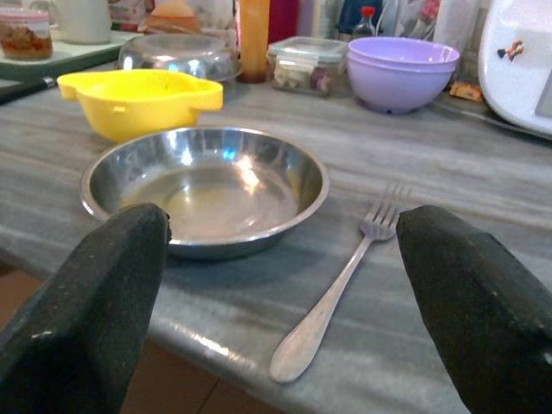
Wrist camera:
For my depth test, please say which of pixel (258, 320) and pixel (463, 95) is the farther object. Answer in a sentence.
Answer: When pixel (258, 320) and pixel (463, 95) are compared by camera distance, the farther is pixel (463, 95).
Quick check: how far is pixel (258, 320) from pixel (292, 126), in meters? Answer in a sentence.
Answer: A straight line from pixel (258, 320) to pixel (292, 126) would be 0.271 m long.
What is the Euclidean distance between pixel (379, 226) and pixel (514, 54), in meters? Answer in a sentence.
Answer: The estimated distance from pixel (514, 54) to pixel (379, 226) is 0.326 m.
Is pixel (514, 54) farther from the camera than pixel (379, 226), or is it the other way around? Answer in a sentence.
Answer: Of pixel (514, 54) and pixel (379, 226), the one sitting further away is pixel (514, 54).
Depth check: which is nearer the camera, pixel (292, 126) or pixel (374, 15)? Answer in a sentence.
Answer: In the depth comparison of pixel (292, 126) and pixel (374, 15), the closer one is pixel (292, 126).
